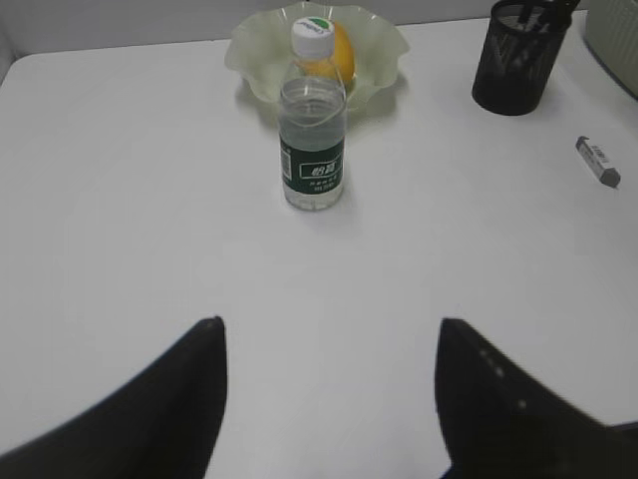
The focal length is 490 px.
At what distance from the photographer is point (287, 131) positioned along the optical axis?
40.9 cm

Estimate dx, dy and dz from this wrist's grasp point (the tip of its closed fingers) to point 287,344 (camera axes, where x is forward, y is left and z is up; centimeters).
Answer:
(25.8, 2.7, -6.3)

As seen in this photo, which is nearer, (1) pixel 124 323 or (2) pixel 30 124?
(1) pixel 124 323

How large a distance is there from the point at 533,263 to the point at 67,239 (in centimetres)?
41.5

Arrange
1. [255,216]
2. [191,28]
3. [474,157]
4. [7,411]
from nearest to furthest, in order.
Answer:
[7,411] < [255,216] < [474,157] < [191,28]

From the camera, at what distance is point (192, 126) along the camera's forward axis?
0.556 meters

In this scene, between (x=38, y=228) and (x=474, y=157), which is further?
(x=474, y=157)

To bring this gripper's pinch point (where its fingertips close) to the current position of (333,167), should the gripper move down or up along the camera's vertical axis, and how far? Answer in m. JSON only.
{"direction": "up", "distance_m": 0.081}

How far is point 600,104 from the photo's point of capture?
57.8 centimetres

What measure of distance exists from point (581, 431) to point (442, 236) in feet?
1.261

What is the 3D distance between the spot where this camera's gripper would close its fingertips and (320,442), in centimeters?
24.1

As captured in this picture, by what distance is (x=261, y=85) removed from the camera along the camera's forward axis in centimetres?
57.3

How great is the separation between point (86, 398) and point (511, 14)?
0.553m

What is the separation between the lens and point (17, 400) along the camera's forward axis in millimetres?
351

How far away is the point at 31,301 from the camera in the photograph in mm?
405

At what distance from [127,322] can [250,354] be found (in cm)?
10.4

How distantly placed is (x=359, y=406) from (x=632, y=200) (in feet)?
1.111

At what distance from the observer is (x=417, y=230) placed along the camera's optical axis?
17.84 inches

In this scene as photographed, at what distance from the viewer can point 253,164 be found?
0.514 metres

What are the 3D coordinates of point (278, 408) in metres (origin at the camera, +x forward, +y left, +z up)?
(0.346, 0.028, -0.131)

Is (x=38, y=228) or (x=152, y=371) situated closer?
(x=152, y=371)

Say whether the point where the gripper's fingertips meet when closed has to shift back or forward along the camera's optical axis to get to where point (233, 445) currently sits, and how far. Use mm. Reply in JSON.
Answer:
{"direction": "forward", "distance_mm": 210}

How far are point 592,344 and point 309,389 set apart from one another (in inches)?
8.60

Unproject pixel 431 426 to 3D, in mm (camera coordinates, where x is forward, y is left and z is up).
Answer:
(338, -77, -140)

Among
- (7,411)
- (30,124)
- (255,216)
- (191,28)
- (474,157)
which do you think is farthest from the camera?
(191,28)

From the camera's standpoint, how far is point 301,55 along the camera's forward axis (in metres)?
0.367

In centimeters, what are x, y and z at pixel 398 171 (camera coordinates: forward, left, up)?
(50.6, -8.2, 5.3)
